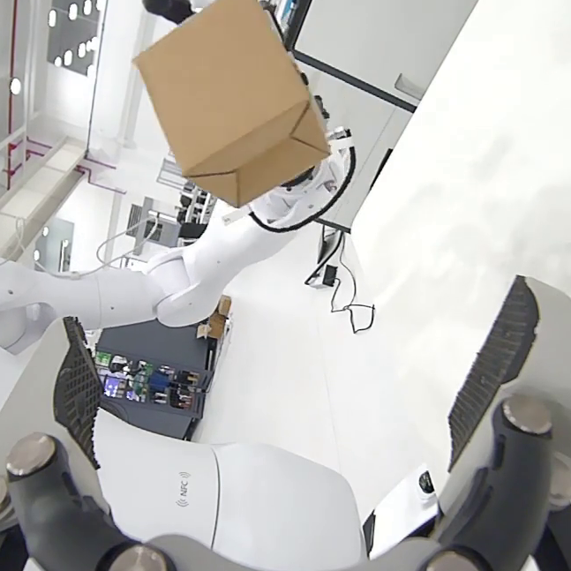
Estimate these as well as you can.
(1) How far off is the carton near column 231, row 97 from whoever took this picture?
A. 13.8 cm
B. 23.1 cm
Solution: B
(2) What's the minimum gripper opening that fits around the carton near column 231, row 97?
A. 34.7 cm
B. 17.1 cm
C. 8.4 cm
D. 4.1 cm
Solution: C
